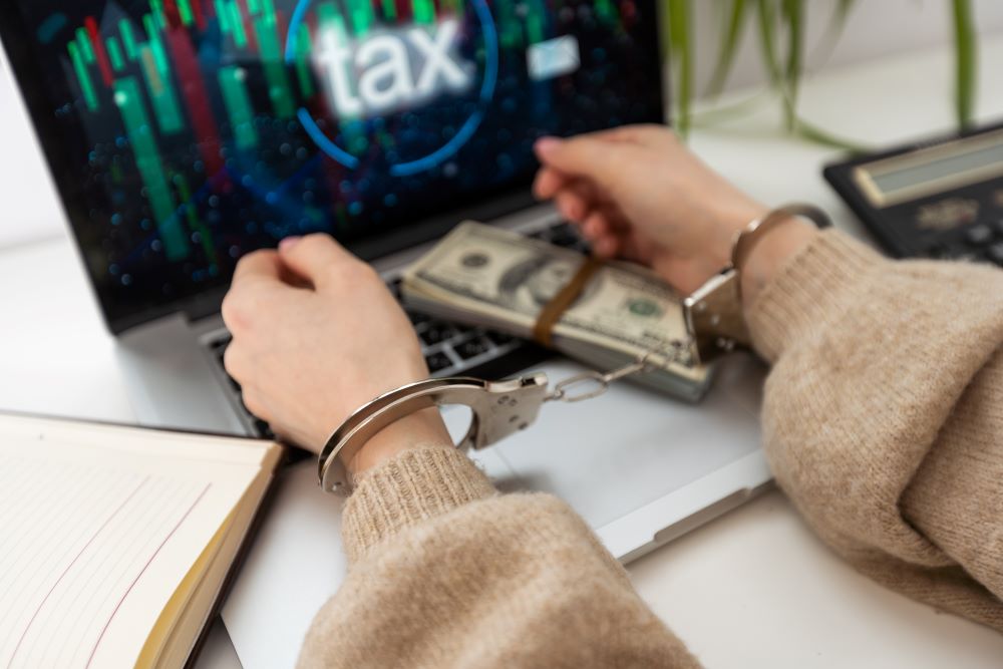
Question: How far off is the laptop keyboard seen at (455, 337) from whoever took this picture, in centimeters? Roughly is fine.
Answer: 62 cm

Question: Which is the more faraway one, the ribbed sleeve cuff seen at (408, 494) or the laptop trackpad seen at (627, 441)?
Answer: The laptop trackpad

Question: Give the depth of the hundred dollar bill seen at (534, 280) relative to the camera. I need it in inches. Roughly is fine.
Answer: 25 in

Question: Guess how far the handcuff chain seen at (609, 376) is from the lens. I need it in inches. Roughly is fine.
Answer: 22 in

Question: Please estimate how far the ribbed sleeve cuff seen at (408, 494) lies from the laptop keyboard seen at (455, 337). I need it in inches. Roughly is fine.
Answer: 6 in

